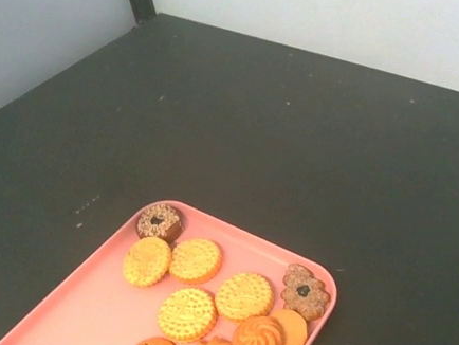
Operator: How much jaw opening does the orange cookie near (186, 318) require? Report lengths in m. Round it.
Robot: 0.05 m
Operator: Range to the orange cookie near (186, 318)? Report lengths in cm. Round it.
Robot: 37 cm
